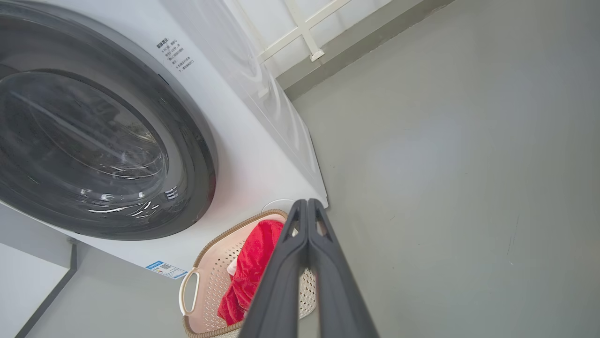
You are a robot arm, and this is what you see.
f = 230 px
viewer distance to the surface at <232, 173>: 18.8 inches
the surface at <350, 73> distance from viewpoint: 41.5 inches
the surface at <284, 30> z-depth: 42.6 inches
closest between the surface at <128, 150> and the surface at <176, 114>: The surface at <176, 114>
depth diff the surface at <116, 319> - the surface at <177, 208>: 13.3 inches
